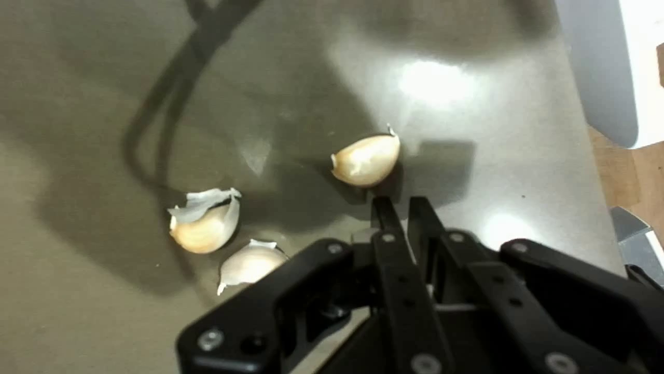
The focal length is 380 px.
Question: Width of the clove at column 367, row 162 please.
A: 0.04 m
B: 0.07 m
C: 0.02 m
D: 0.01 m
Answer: C: 0.02 m

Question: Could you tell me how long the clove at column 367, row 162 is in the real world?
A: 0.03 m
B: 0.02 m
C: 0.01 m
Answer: A: 0.03 m

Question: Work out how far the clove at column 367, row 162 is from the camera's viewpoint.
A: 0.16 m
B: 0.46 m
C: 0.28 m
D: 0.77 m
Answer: A: 0.16 m

